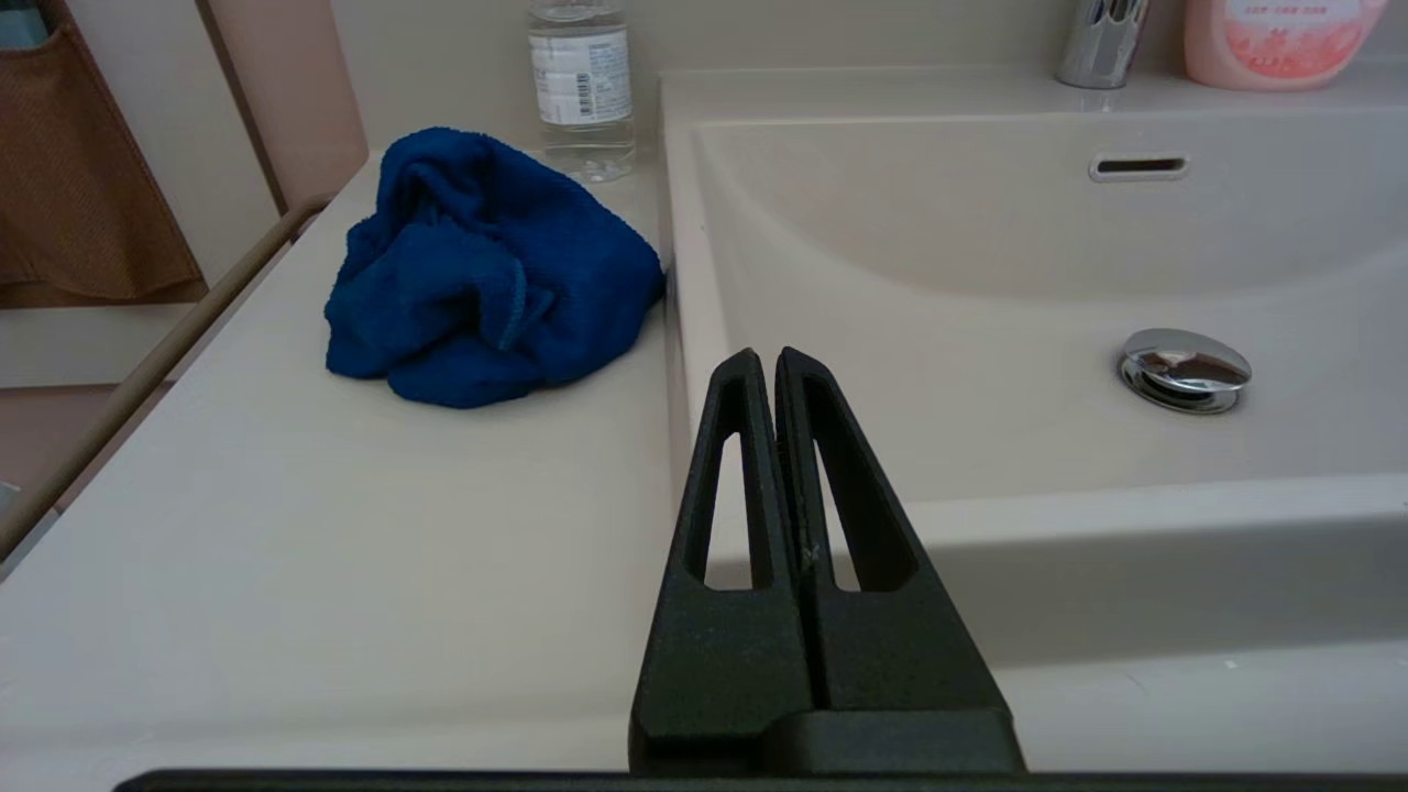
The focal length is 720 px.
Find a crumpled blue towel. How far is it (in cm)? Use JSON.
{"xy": [483, 270], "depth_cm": 26.6}
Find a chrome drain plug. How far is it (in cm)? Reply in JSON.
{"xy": [1184, 370], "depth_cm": 42.2}
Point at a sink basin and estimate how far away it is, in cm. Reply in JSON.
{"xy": [946, 297], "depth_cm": 49.2}
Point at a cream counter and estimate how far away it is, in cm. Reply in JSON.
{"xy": [275, 528], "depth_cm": 25.5}
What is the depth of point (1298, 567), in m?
0.182
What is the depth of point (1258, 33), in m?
0.472
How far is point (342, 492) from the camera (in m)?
0.268
